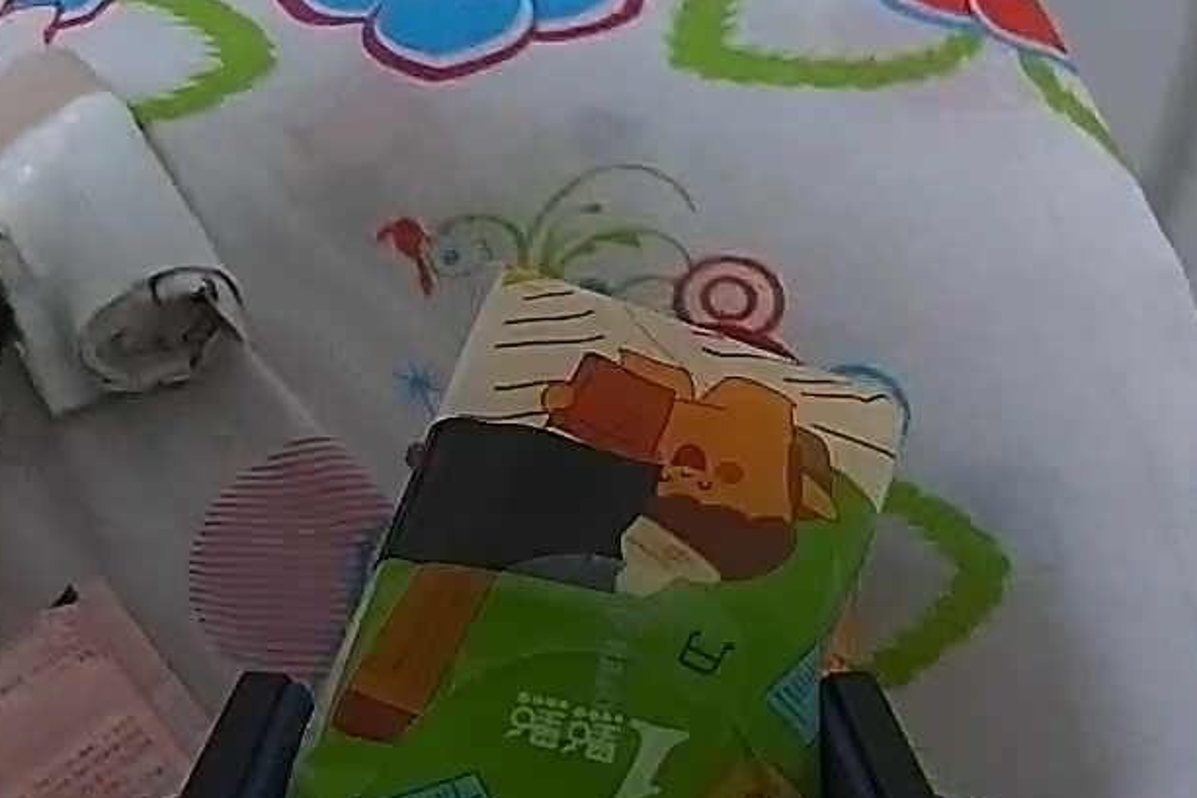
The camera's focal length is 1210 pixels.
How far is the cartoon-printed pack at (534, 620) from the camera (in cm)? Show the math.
True size ≈ 4.4 cm
Edge pixels: (374, 571), (816, 706)
Apparent size = sqrt((816 - 374)^2 + (706 - 571)^2) = 462 px
Distance = focal length * true size / apparent size = 1210 * 4.4 / 462 = 11.5 cm
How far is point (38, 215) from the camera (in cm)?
19.2
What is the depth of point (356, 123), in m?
0.222
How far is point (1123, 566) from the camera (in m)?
0.153
